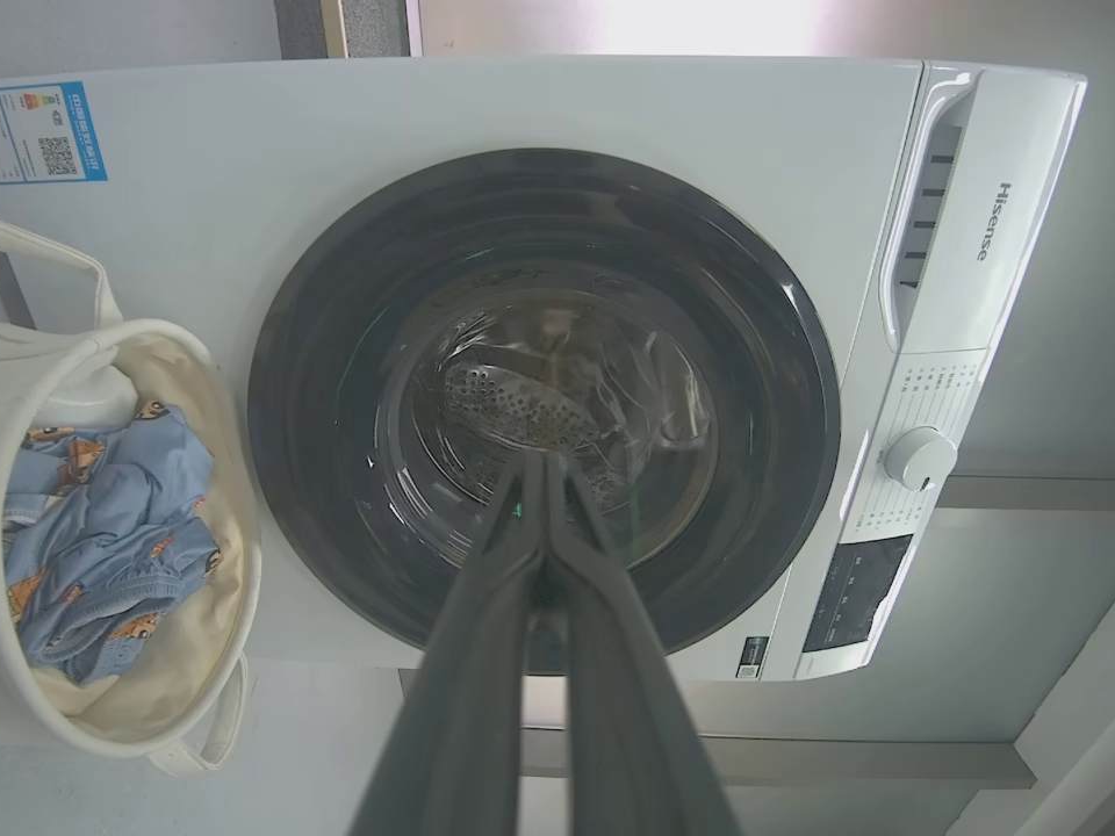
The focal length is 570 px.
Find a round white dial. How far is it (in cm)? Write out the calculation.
Pixel: (922, 454)
Opposite edges: (902, 485), (940, 433)
Size in the image = √((940 − 902)² + (485 − 433)²) = 64 px
Real size ≈ 5.5 cm
Distance = focal length × real size ÷ size in the image = 570 × 5.5 ÷ 64 = 49.0 cm
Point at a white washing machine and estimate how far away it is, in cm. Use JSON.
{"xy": [654, 265], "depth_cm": 43.5}
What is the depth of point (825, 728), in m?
1.995
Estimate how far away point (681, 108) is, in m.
0.399
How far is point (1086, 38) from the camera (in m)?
1.154
